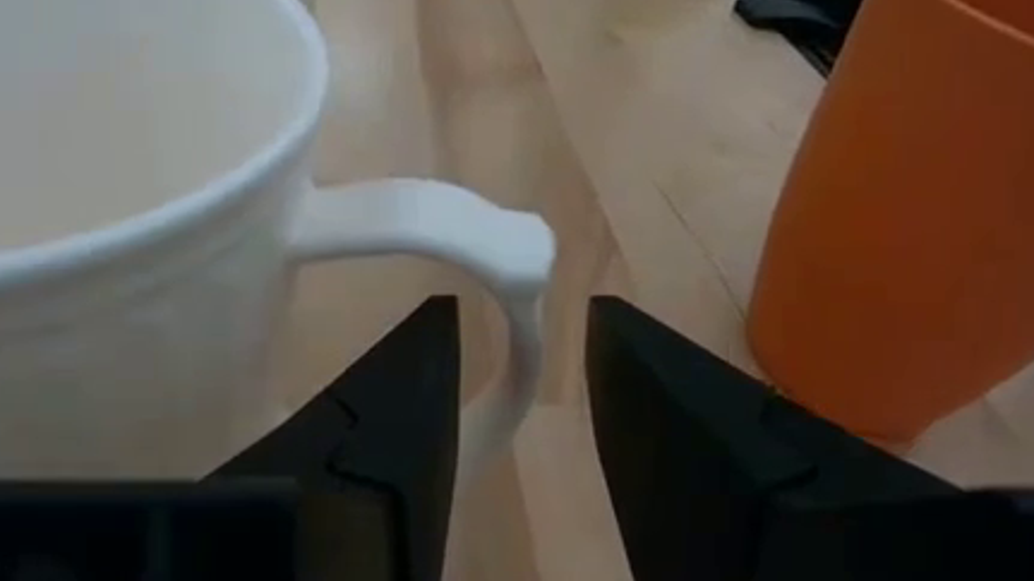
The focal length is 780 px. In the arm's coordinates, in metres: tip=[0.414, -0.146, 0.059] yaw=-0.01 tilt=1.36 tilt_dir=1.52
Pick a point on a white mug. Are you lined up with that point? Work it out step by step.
White mug: pixel (10, 78)
Spot straight below the gripper: (495, 456)
Offset right in the image ≈ -0.088 m
Offset up in the image ≈ 0.034 m
Image right, in the arm's axes = (cos(yaw), sin(yaw)) = (cos(-0.01), sin(-0.01)) = (1.000, -0.010)
Image up, in the arm's axes = (-sin(yaw), cos(yaw)) = (0.010, 1.000)
Move = offset right × image right + offset up × image up = -0.088 × (1.000, -0.010) + 0.034 × (0.010, 1.000) = (-0.088, 0.035) m
New position = tip + move = (0.414, -0.146) + (-0.088, 0.035) = (0.326, -0.111) m
Length of the move = √((-0.088)² + 0.035²) = 0.095 m
Lined up (within 0.02 m)? 0.095 ≥ 0.02, so no
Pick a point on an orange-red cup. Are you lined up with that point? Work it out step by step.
Orange-red cup: pixel (1013, 162)
Spot straight below the gripper: (495, 456)
Offset right in the image ≈ 0.083 m
Offset up in the image ≈ 0.038 m
Image right, in the arm's axes = (cos(yaw), sin(yaw)) = (cos(-0.01), sin(-0.01)) = (1.000, -0.010)
Image up, in the arm's axes = (-sin(yaw), cos(yaw)) = (0.010, 1.000)
Move = offset right × image right + offset up × image up = 0.083 × (1.000, -0.010) + 0.038 × (0.010, 1.000) = (0.083, 0.037) m
New position = tip + move = (0.414, -0.146) + (0.083, 0.037) = (0.497, -0.109) m
Length of the move = √(0.083² + 0.037²) = 0.091 m
Lined up (within 0.02 m)? 0.091 ≥ 0.02, so no
